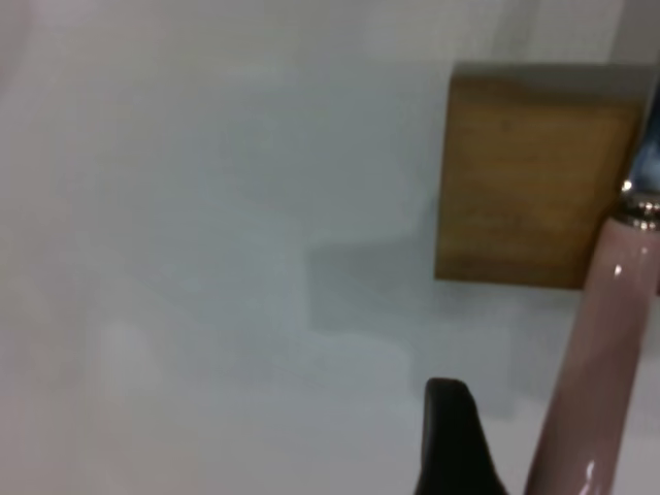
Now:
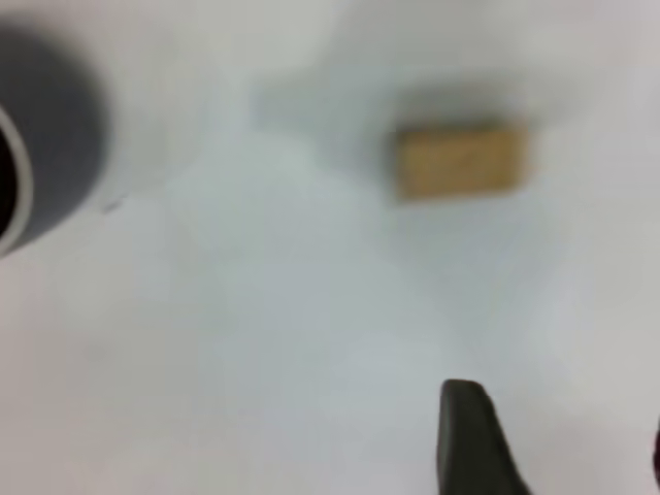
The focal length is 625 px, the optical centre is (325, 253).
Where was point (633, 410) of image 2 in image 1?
out of view
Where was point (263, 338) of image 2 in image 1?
[161, 458]
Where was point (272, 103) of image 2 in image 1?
out of view
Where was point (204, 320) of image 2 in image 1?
[51, 406]
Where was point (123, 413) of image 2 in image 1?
out of view
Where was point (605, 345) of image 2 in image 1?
out of view
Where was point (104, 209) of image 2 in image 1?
out of view
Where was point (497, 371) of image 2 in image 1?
out of view
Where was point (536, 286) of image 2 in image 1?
out of view
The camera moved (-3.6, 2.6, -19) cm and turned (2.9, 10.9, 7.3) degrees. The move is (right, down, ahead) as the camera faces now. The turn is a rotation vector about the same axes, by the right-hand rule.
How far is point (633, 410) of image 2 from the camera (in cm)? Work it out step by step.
Match in image 1: out of view, so can't triangulate
Estimated depth ≈ 38.7 cm
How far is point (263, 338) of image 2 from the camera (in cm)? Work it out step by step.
Match in image 1: (161, 458)
Lens distortion: small
With the camera's turn undone = (161, 458) rotated by (-2.9, -10.9, -7.3) degrees = (54, 538)
Disparity in x = 54 − 263 = -209 px
Pixels from centre = 54 − 325 = -271 px
Depth = (focal length × move right − pixels from centre × move ahead) ÷ disparity = (625 × (-3.6) − (-271) × (-19)) ÷ (-209) = (-2250 − 5149) ÷ (-209) = -7399 ÷ (-209) = 35.4 cm
